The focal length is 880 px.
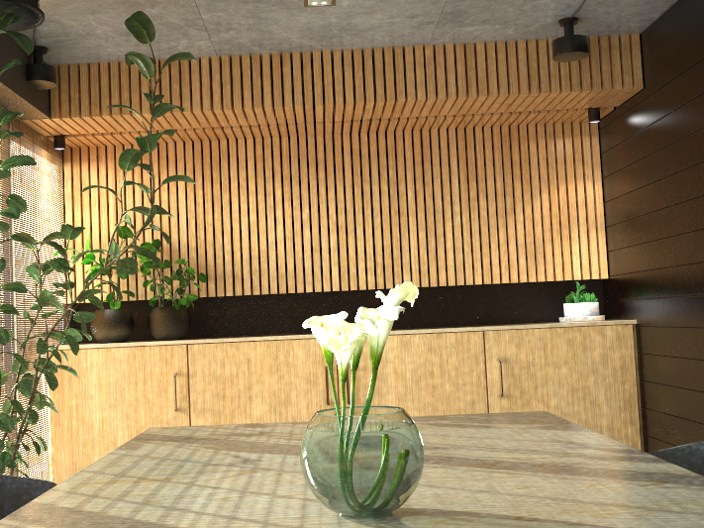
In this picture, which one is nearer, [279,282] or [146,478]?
[146,478]

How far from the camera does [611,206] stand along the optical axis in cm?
784

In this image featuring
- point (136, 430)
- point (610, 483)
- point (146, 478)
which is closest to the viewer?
point (610, 483)

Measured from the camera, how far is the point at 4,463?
5191 millimetres

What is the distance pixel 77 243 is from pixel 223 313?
4.82ft

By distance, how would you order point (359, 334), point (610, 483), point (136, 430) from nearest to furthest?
point (359, 334) < point (610, 483) < point (136, 430)

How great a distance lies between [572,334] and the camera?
7340 millimetres

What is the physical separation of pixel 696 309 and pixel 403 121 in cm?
284

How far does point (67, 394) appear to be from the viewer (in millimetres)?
7173

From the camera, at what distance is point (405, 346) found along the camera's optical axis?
729 centimetres

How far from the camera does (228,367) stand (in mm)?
7230

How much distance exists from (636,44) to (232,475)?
218 inches

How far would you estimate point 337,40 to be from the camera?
21.8 ft

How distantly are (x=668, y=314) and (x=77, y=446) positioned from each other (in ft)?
15.7

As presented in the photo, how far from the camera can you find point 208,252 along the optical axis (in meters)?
7.89

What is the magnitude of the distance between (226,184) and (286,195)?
22.0 inches

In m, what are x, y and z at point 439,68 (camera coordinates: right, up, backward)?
(0.68, 1.52, -6.90)

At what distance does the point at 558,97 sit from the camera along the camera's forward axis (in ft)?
23.2

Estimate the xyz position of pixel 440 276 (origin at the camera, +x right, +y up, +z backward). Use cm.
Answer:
(79, -12, -794)

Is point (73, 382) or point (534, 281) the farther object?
point (534, 281)

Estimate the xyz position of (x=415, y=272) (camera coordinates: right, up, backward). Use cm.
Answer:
(57, -8, -794)

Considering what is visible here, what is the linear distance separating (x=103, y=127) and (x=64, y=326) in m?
1.84

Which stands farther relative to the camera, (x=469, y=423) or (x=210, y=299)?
(x=210, y=299)
